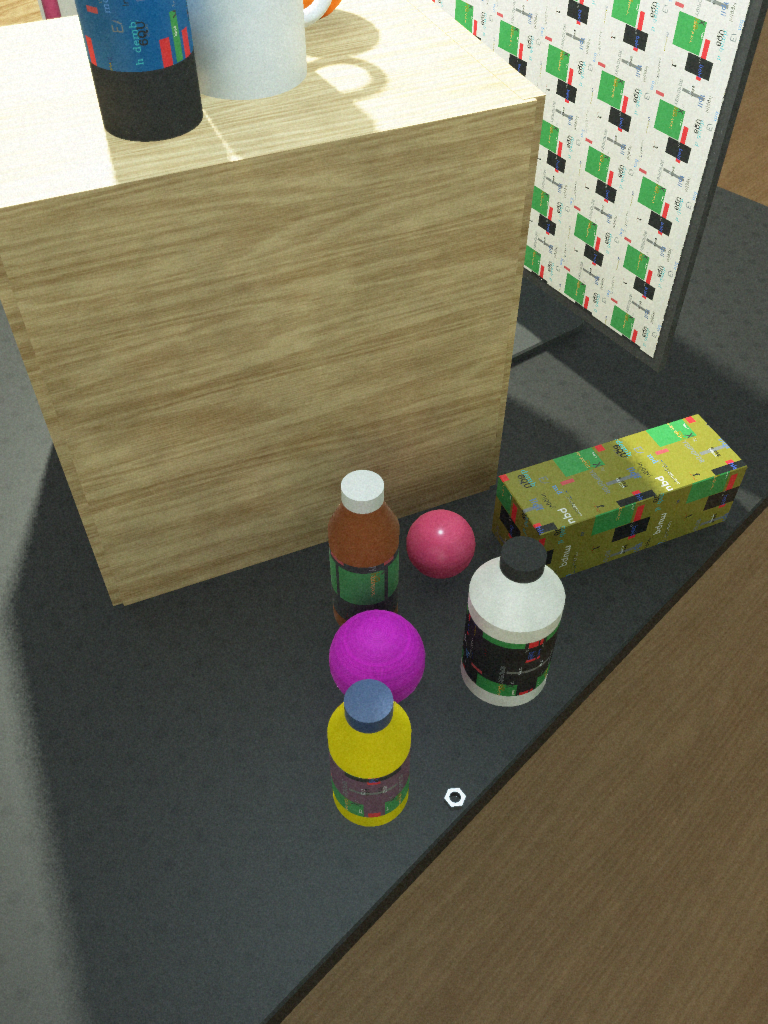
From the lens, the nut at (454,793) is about 646 mm away.
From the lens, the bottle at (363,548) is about 660 mm away.
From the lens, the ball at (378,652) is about 648 mm away.
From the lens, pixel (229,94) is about 578 mm away.
